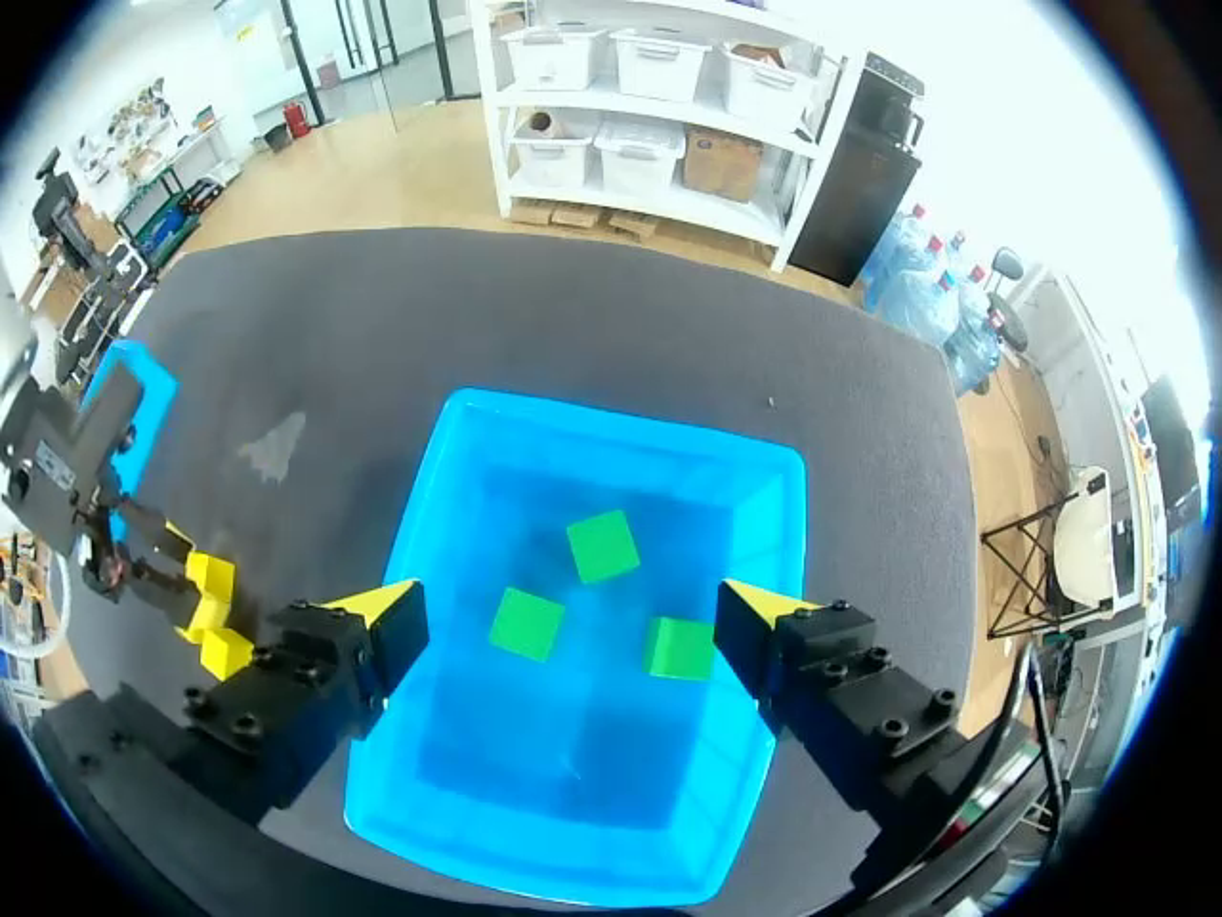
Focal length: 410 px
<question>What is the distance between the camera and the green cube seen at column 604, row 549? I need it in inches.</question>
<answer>Approx. 7.3 in</answer>
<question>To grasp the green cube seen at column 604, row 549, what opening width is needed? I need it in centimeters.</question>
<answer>Approx. 2.9 cm</answer>
